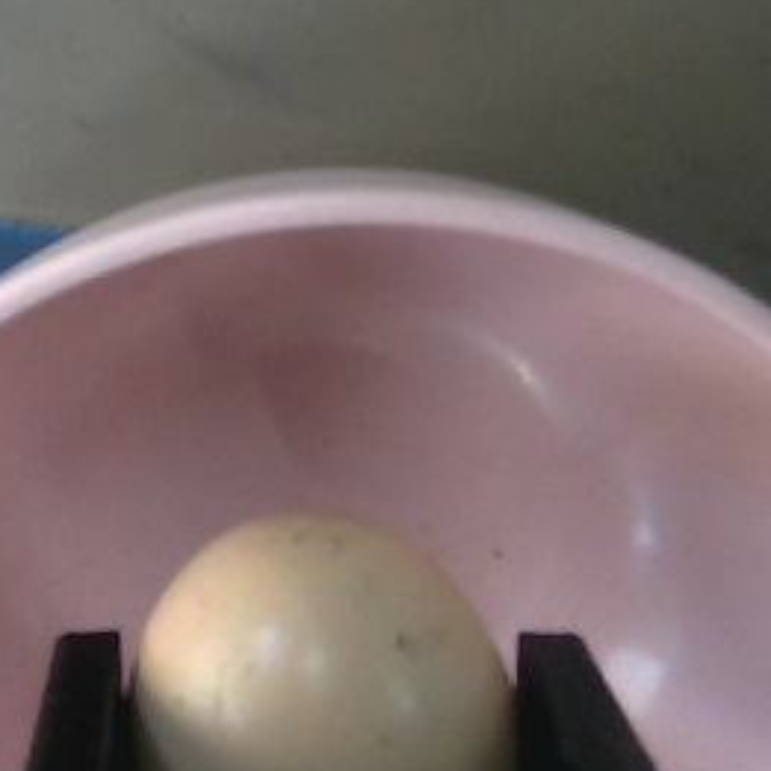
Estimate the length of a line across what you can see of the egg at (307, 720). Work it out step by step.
True size ~ 4.0 cm
Endpoints: (131, 720), (515, 720)
Size in pixels = 515 - 131 = 384 px
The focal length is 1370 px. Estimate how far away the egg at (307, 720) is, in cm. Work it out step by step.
Distance = focal length * true size / size in pixels = 1370 * 4.0 / 384 = 14.3 cm
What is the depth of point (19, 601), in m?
0.176
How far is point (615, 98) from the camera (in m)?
0.170
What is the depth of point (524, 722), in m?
0.146
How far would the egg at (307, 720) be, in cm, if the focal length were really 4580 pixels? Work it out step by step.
Distance = focal length * true size / size in pixels = 4580 * 4.0 / 384 = 47.7 cm
